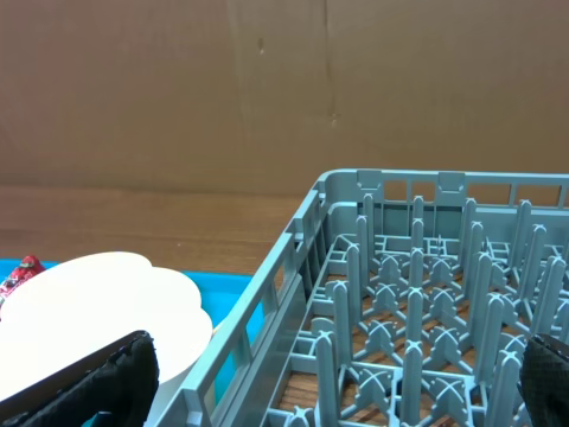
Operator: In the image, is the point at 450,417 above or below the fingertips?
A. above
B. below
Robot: B
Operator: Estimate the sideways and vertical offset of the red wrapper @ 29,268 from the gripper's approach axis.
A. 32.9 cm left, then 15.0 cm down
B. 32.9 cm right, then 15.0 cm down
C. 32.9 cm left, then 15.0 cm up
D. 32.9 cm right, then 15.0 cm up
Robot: A
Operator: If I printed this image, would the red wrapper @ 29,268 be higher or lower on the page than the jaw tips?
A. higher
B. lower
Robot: A
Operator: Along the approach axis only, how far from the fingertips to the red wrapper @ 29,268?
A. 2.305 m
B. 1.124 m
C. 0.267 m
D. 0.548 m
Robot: C
